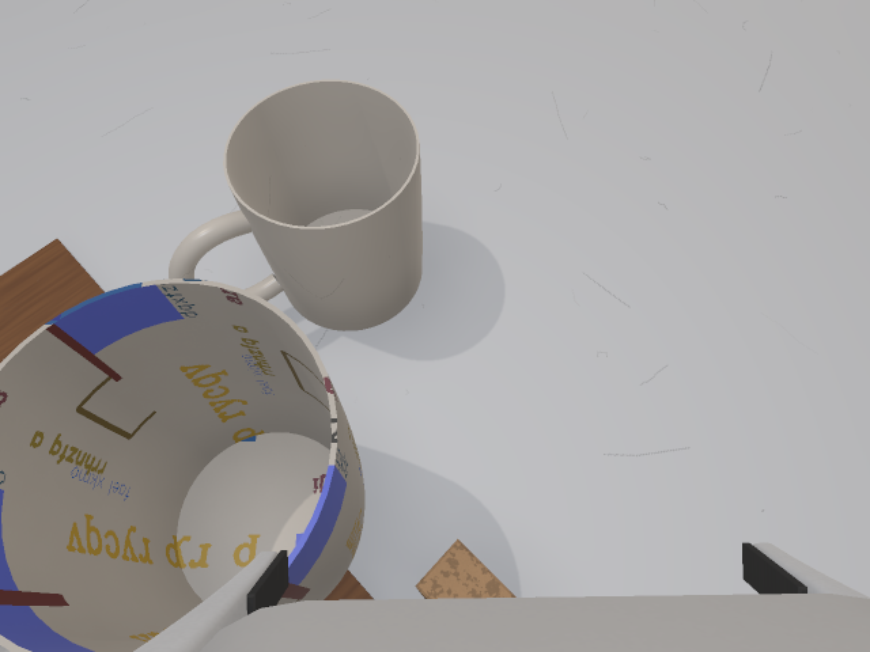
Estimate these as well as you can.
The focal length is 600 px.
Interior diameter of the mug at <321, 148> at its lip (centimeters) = 7.7
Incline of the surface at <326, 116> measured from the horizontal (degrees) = 90
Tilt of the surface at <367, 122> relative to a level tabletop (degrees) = 90
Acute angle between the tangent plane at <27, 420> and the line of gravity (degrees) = 1
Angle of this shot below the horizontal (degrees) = 63
